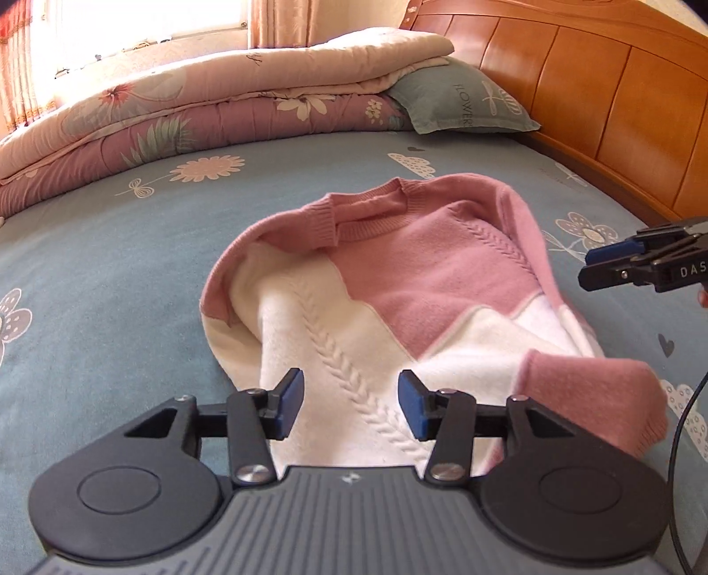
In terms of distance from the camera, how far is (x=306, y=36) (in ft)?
5.412

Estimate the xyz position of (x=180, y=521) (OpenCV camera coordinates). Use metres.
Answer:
(-0.030, 0.039, 0.042)

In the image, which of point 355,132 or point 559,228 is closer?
point 559,228

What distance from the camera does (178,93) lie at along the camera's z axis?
540mm

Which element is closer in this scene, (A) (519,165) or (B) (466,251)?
(B) (466,251)

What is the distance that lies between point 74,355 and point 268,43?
2181 mm

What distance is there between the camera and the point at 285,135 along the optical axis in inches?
27.30

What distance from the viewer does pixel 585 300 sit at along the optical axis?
33.1 centimetres

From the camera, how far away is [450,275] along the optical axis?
31.8 centimetres

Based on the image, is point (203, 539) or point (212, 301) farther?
point (212, 301)

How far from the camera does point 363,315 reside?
268 mm

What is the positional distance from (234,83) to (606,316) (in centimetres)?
80.8

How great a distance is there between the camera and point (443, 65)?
72.9 centimetres

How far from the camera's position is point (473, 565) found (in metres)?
0.036

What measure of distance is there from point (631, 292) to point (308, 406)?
0.471 metres

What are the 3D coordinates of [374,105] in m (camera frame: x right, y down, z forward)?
(0.062, -0.493, 0.735)

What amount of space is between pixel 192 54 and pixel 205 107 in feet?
5.288
